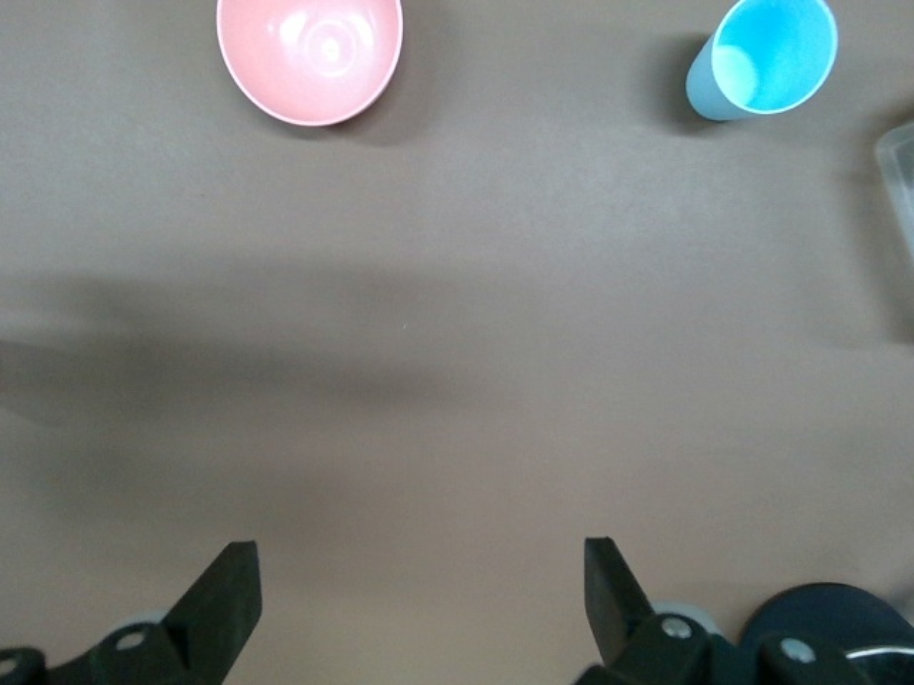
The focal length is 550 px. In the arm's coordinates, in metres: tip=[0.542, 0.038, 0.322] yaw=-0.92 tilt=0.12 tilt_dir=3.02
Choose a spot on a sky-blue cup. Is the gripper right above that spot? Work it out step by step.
Sky-blue cup: pixel (769, 56)
Going straight down, the gripper lands at: (474, 339)
Gap right in the image ≈ 0.220 m
Gap up in the image ≈ 0.216 m
Image right, in the arm's axes = (cos(yaw), sin(yaw)) = (cos(-0.92), sin(-0.92)) = (0.606, -0.796)
Image up, in the arm's axes = (-sin(yaw), cos(yaw)) = (0.796, 0.606)
Move = gap right × image right + gap up × image up = 0.220 × (0.606, -0.796) + 0.216 × (0.796, 0.606) = (0.305, -0.044) m
Goal = tip + move = (0.542, 0.038) + (0.305, -0.044) = (0.847, -0.006) m
Length of the move = √(0.305² + (-0.044)²) = 0.308 m
Lined up (within 0.02 m)? 0.308 ≥ 0.02, so no
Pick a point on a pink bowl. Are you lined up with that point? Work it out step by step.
Pink bowl: pixel (312, 60)
Going straight down, the gripper lands at: (474, 339)
Gap right in the image ≈ -0.126 m
Gap up in the image ≈ 0.226 m
Image right, in the arm's axes = (cos(yaw), sin(yaw)) = (cos(-0.92), sin(-0.92)) = (0.606, -0.796)
Image up, in the arm's axes = (-sin(yaw), cos(yaw)) = (0.796, 0.606)
Move = gap right × image right + gap up × image up = -0.126 × (0.606, -0.796) + 0.226 × (0.796, 0.606) = (0.104, 0.237) m
Goal = tip + move = (0.542, 0.038) + (0.104, 0.237) = (0.646, 0.275) m
Length of the move = √(0.104² + 0.237²) = 0.259 m
Lined up (within 0.02 m)? 0.259 ≥ 0.02, so no
